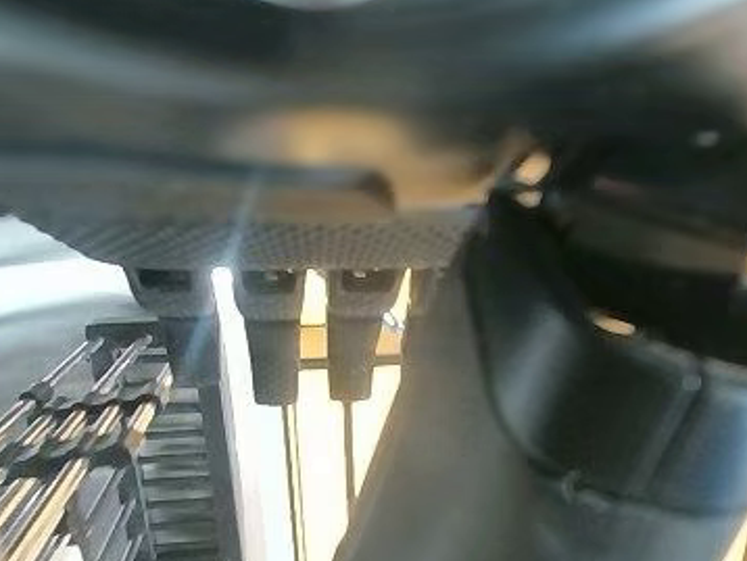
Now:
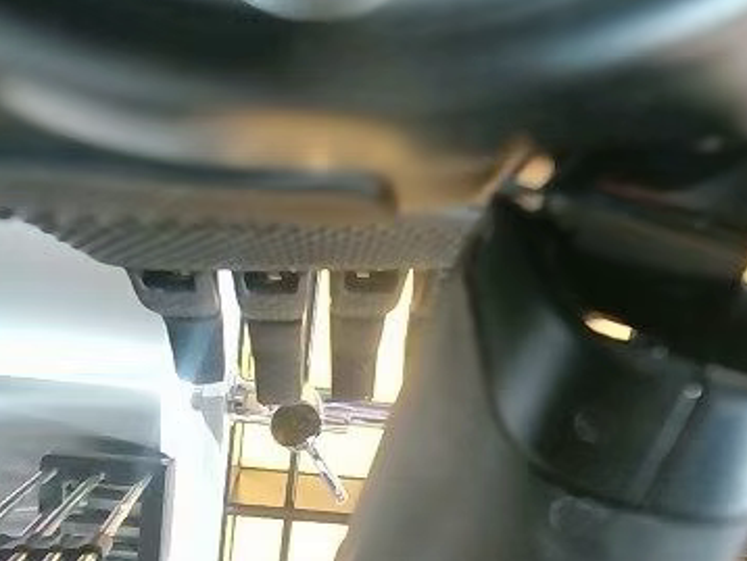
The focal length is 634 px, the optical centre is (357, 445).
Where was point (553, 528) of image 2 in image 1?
on the gripper
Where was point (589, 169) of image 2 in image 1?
on the gripper
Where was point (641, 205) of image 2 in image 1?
on the gripper
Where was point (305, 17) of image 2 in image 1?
moved
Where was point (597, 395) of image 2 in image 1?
on the gripper
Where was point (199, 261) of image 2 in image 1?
on the gripper
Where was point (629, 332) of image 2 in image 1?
on the gripper
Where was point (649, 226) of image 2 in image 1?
on the gripper
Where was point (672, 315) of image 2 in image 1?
on the gripper
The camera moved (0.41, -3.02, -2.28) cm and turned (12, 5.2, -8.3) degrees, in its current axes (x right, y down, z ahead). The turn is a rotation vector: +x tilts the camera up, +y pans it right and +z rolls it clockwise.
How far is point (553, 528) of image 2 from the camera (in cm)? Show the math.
Match in image 1: it moves with the camera, so can't triangulate
Estimated depth ≈ 5.7 cm
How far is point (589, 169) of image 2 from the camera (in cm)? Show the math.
Match in image 1: it moves with the camera, so can't triangulate
Estimated depth ≈ 5.5 cm
